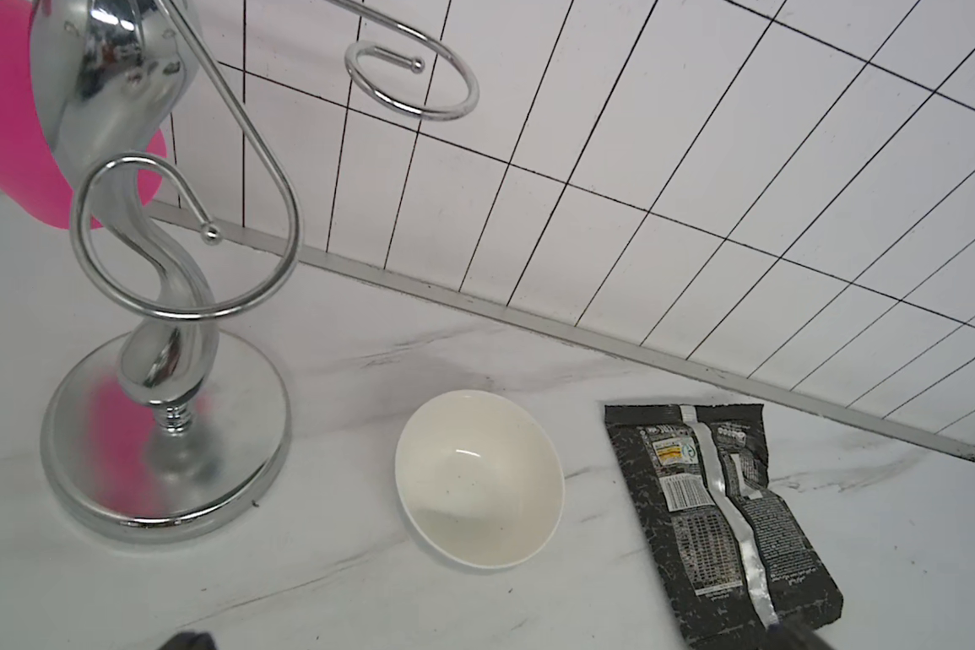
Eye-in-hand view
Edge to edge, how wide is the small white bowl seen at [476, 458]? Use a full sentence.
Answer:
The breadth of the small white bowl seen at [476, 458] is about 4.7 inches.
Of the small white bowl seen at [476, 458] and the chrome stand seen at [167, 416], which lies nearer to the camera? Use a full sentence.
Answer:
Between the small white bowl seen at [476, 458] and the chrome stand seen at [167, 416], the lens is nearest to the chrome stand.
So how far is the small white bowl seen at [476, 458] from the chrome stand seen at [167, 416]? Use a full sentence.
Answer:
Measured in 3D, the distance from the small white bowl seen at [476, 458] to the chrome stand seen at [167, 416] is 8.3 inches.
